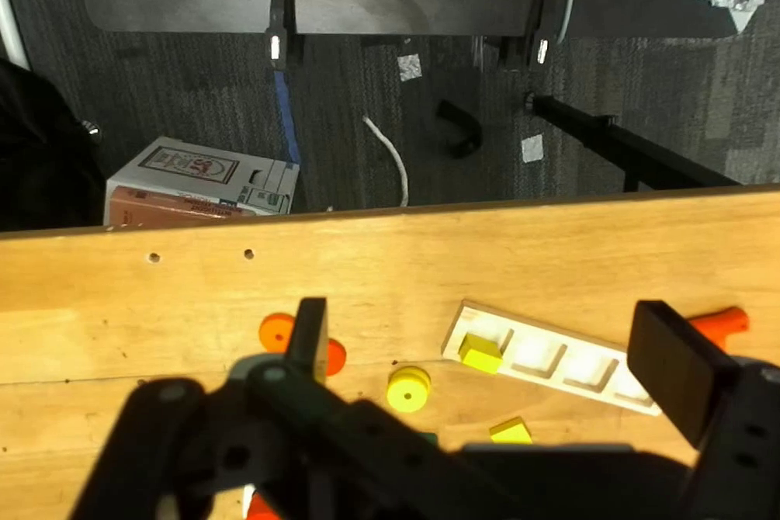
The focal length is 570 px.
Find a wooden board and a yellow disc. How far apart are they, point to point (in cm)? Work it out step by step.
Wooden board: pixel (12, 315), depth ≈ 50.4 cm
Yellow disc: pixel (408, 389), depth ≈ 51.0 cm
Offset in the image plane ≈ 35.7 cm
Depth offset = 51.0 − 50.4 = 0.6 cm
Distance = √(offset in the image plane² + depth offset²) = √(35.7² + 0.6²) = 35.7 cm
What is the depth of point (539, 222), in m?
0.47
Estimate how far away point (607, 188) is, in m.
1.39
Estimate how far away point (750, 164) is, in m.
1.37
